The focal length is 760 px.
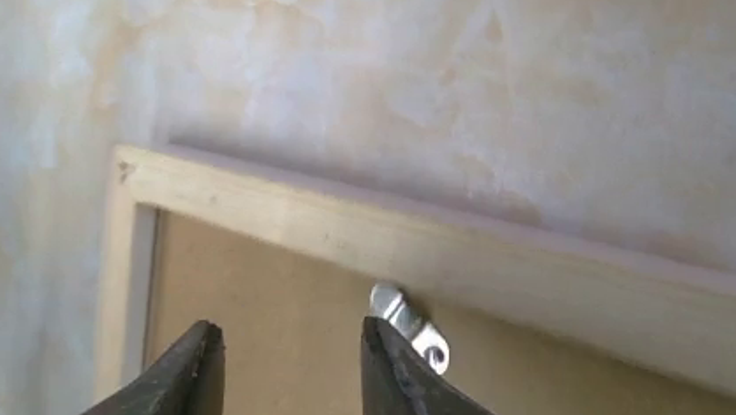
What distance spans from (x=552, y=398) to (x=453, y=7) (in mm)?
87

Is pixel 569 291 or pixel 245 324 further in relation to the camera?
pixel 245 324

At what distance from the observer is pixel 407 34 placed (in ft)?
0.589

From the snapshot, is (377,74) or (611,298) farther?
(377,74)

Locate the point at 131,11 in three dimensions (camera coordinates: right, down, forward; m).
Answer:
(-0.077, -0.064, 0.244)

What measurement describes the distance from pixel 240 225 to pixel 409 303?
4.6 centimetres

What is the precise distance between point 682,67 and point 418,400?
0.274 feet

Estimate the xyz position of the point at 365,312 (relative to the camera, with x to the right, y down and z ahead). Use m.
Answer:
(-0.001, 0.025, 0.181)

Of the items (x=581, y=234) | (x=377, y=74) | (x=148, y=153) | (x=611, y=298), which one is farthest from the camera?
(x=148, y=153)

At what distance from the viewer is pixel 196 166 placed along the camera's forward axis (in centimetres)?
19.7

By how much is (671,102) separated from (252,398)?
0.416ft

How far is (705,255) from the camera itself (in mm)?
143

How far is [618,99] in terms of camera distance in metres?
0.151

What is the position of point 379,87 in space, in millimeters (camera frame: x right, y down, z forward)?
(2, -29, 185)

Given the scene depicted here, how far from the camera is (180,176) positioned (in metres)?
0.201

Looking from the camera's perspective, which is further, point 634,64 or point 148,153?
point 148,153

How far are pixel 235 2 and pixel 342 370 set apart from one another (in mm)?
106

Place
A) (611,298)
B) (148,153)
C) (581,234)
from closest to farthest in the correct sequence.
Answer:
(611,298) < (581,234) < (148,153)

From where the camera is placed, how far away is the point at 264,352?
7.85 inches

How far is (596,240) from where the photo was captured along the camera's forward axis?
0.508 ft

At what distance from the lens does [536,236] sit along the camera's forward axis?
15.5cm

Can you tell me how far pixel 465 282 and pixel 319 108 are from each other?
0.068 meters

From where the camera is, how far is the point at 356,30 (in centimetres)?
18.9
